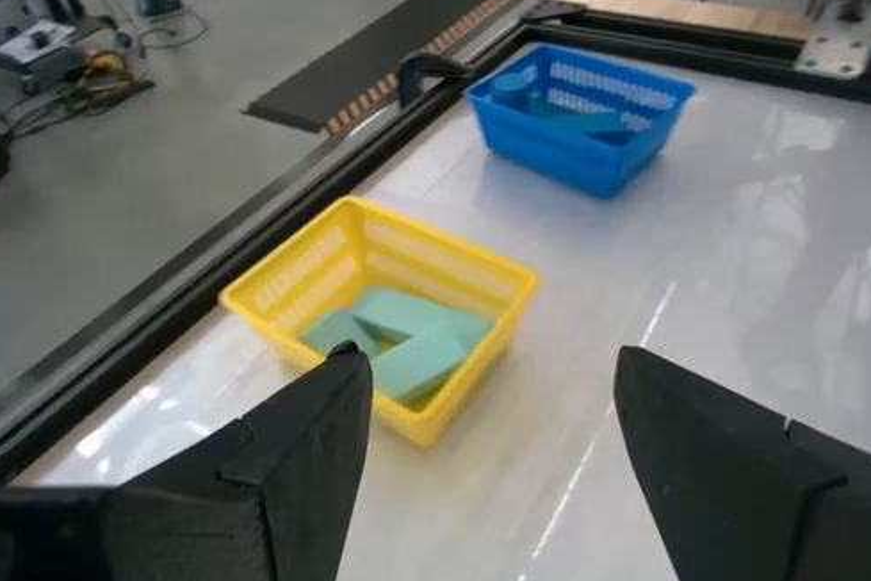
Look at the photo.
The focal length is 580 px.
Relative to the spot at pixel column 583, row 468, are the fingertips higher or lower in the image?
Higher.

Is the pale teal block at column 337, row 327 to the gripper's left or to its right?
Left.

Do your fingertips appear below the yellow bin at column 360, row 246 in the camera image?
Yes.

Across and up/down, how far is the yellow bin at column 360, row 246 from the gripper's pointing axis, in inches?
2.7 inches to the left, 2.6 inches down.

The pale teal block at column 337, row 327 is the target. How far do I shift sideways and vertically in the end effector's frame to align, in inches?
3.0 inches to the left, 3.8 inches down.

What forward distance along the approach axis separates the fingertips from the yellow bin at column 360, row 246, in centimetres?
Approximately 28.5 centimetres.

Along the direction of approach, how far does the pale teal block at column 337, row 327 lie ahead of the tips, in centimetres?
Approximately 22.2 centimetres.

